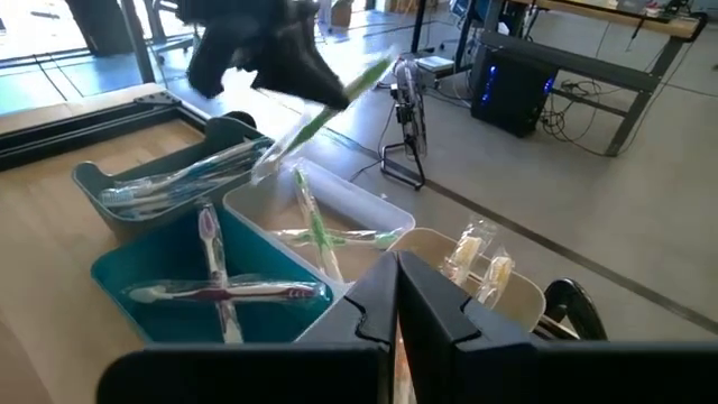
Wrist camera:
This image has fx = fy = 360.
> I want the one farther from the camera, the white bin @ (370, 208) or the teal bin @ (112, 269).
The white bin.
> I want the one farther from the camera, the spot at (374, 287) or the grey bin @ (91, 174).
The grey bin @ (91, 174).
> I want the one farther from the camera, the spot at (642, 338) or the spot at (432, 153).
The spot at (432, 153).
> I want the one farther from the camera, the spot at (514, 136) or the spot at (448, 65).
The spot at (448, 65).
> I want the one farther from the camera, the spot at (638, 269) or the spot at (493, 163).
The spot at (493, 163).
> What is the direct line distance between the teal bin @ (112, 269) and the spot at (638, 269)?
2.07 m.
